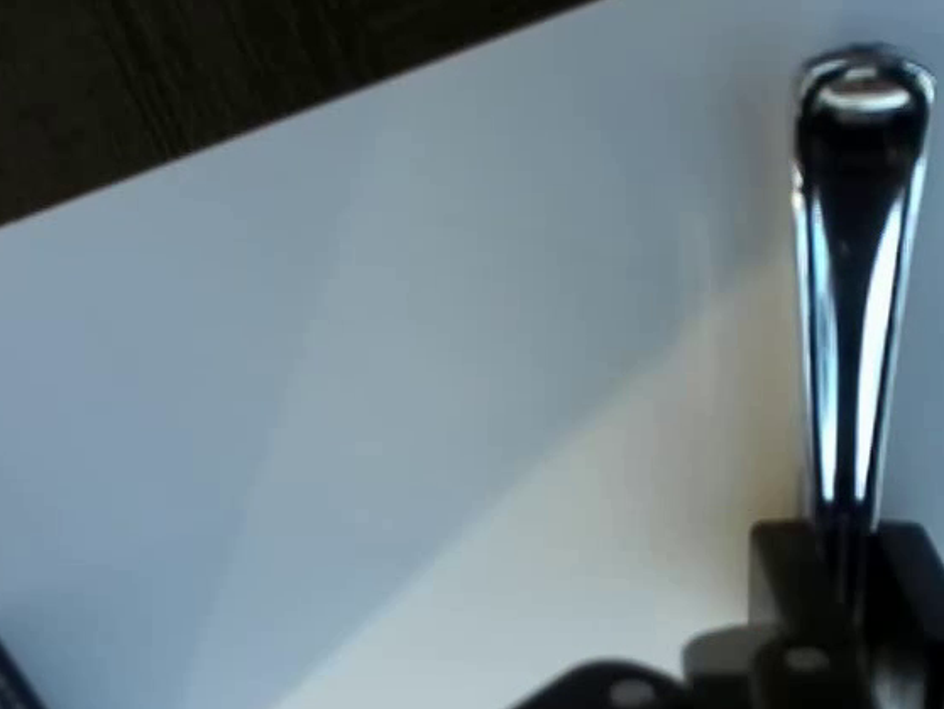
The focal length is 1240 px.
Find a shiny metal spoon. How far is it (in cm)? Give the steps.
Location: (853, 266)
Endpoints: (812, 521), (871, 45)
Size in pixels = sqrt((871 - 812)^2 + (521 - 45)^2) = 480 px
Real size: about 6.1 cm
Depth = focal length * real size / size in pixels = 1240 * 6.1 / 480 = 15.8 cm
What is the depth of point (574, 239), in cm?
16.8
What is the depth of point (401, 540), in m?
0.182
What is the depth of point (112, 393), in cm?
17.9
